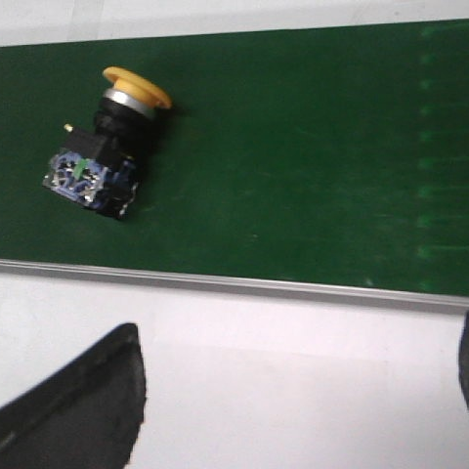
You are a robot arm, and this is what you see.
> Are the gripper and the green conveyor belt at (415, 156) aligned to within 30 millimeters? Reply YES or NO.
NO
